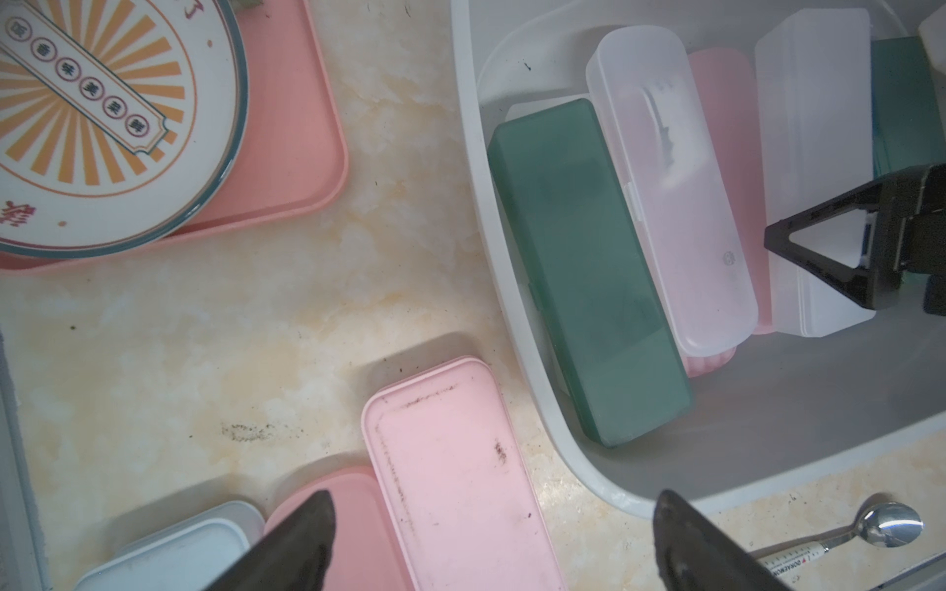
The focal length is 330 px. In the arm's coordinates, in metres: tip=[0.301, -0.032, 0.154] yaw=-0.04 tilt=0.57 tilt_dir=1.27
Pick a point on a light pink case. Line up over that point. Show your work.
Light pink case: at (435, 423)
Where the gripper would land: (452, 411)
Gap right in the image ≈ -0.011 m
Gap up in the image ≈ -0.007 m
Image right, in the arm's axes = (cos(yaw), sin(yaw)) = (cos(-0.04), sin(-0.04)) = (0.999, -0.040)
Image up, in the arm's axes = (-sin(yaw), cos(yaw)) = (0.040, 0.999)
Move = gap right × image right + gap up × image up = -0.011 × (0.999, -0.040) + (-0.007) × (0.040, 0.999) = (-0.011, -0.007) m
Goal = tip + move = (0.301, -0.032) + (-0.011, -0.007) = (0.290, -0.039) m
Length of the move = √((-0.011)² + (-0.007)²) = 0.013 m
Lined up to begin with (within 0.02 m)? 0.013 < 0.02, so yes
